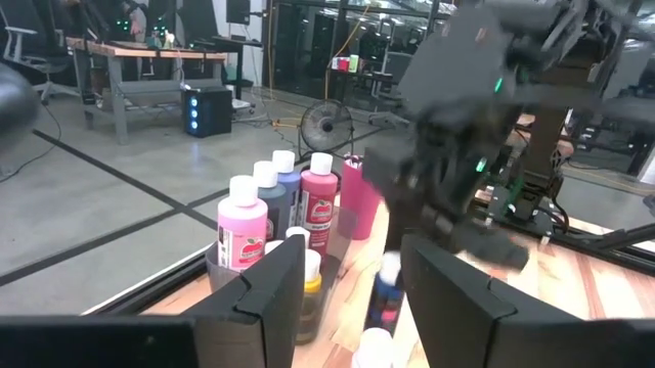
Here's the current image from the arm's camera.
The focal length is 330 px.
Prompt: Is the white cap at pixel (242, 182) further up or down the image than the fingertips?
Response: Up.

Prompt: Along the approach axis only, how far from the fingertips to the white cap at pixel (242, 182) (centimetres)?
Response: 21.3 centimetres.

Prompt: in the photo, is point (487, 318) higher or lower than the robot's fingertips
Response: Lower.

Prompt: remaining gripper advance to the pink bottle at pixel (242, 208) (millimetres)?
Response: 201 millimetres.

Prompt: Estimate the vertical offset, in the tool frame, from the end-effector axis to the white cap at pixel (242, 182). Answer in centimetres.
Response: 5.2 centimetres down.

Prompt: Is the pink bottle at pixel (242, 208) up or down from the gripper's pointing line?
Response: Down.

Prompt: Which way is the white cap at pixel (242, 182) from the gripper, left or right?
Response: Left.

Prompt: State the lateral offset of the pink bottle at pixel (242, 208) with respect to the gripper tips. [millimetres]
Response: 96 millimetres to the left.

